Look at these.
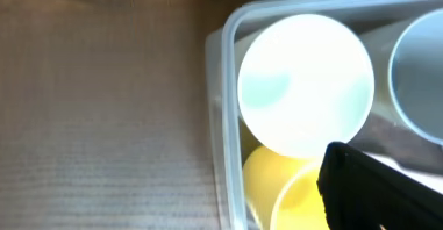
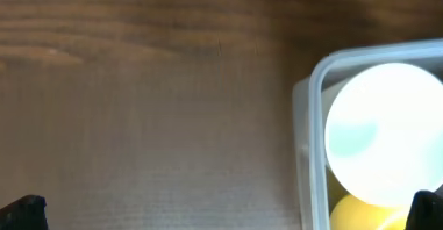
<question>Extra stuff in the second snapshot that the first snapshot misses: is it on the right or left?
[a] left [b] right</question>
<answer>a</answer>
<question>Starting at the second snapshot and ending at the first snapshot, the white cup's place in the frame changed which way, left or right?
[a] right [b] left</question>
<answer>b</answer>
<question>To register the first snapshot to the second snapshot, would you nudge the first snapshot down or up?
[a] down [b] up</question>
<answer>a</answer>
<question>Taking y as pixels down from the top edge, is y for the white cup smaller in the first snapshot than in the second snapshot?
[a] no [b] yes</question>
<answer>b</answer>
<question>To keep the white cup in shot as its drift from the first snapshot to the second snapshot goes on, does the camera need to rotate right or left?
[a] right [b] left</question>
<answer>a</answer>
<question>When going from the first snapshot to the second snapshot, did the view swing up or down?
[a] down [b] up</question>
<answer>b</answer>
